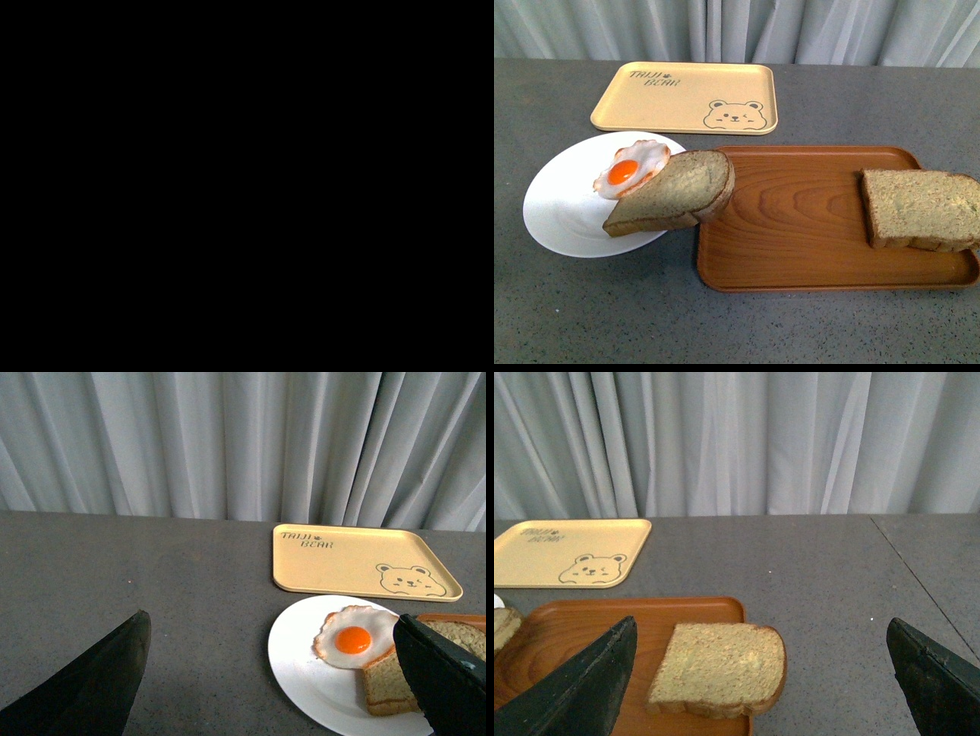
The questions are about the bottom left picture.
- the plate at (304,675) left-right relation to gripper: right
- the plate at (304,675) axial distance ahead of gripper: 6 inches
